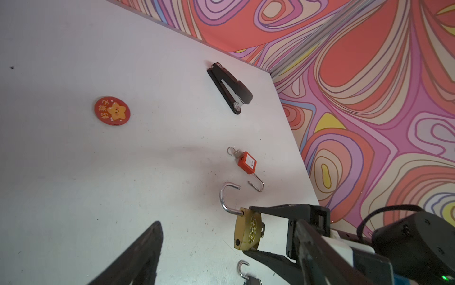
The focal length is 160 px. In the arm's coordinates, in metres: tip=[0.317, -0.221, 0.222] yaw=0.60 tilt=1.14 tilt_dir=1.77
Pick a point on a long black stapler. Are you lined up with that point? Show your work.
Long black stapler: pixel (236, 93)
Going straight down, the gripper lands at: (134, 237)
Offset right in the image ~ 0.168 m
Offset up in the image ~ 0.336 m
Image right, in the arm's axes = (cos(yaw), sin(yaw)) = (cos(0.60), sin(0.60)) = (0.825, 0.565)
Image up, in the arm's axes = (-sin(yaw), cos(yaw)) = (-0.565, 0.825)
Move = offset right * image right + offset up * image up = 0.168 * (0.825, 0.565) + 0.336 * (-0.565, 0.825) = (-0.051, 0.372) m
Goal = tip + move = (0.317, -0.221) + (-0.051, 0.372) = (0.266, 0.151) m
Distance to move = sqrt((-0.051)**2 + 0.372**2) = 0.375 m
Lined up (within 0.02 m)? 0.375 >= 0.02, so no
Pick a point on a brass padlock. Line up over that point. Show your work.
Brass padlock: pixel (250, 227)
Going straight down, the gripper lands at: (134, 237)
Offset right in the image ~ 0.111 m
Offset up in the image ~ 0.009 m
Image right, in the arm's axes = (cos(yaw), sin(yaw)) = (cos(0.60), sin(0.60)) = (0.825, 0.565)
Image up, in the arm's axes = (-sin(yaw), cos(yaw)) = (-0.565, 0.825)
Move = offset right * image right + offset up * image up = 0.111 * (0.825, 0.565) + 0.009 * (-0.565, 0.825) = (0.086, 0.070) m
Goal = tip + move = (0.317, -0.221) + (0.086, 0.070) = (0.403, -0.151) m
Distance to move = sqrt(0.086**2 + 0.070**2) = 0.111 m
Lined up before moving (within 0.02 m)? 0.111 >= 0.02, so no
